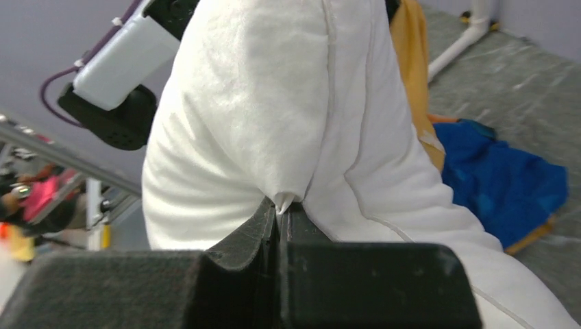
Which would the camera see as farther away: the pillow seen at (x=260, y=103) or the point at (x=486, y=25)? The point at (x=486, y=25).
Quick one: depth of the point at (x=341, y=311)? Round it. 3 centimetres.
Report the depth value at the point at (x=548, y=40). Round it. 56 centimetres.
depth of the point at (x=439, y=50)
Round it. 70 centimetres.
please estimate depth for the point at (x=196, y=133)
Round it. 14 centimetres.
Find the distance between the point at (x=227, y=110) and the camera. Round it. 13 centimetres.
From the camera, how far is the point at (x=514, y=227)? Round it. 43 centimetres.
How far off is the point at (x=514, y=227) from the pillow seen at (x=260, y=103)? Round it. 47 centimetres.
